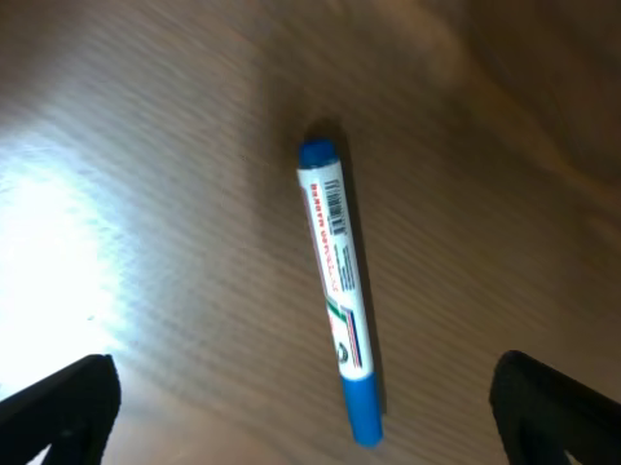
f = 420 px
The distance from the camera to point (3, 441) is 6.1 cm.
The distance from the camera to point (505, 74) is 16.5 cm.
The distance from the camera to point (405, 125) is 16.5 cm.
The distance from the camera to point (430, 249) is 18.3 cm.
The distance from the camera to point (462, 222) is 18.1 cm.
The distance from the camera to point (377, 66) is 15.6 cm.
